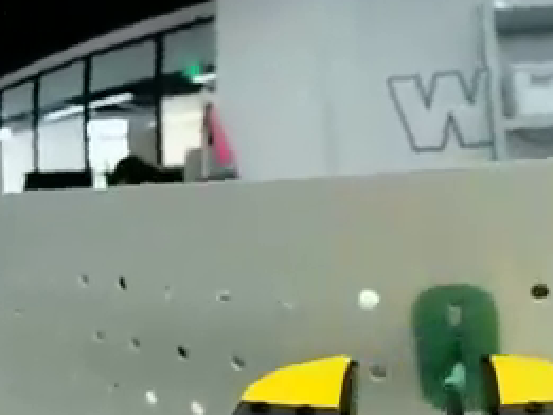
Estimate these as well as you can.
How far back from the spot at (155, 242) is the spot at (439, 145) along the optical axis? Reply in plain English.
It's 231 centimetres deeper.

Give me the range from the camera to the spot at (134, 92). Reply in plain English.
412 centimetres or so.

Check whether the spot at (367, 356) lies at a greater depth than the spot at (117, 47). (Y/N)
N.

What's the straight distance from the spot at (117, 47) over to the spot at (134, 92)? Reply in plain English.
They're about 54 centimetres apart.

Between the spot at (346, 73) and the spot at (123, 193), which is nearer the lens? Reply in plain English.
The spot at (123, 193) is nearer.

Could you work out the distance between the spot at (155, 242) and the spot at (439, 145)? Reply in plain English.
Approximately 254 centimetres.

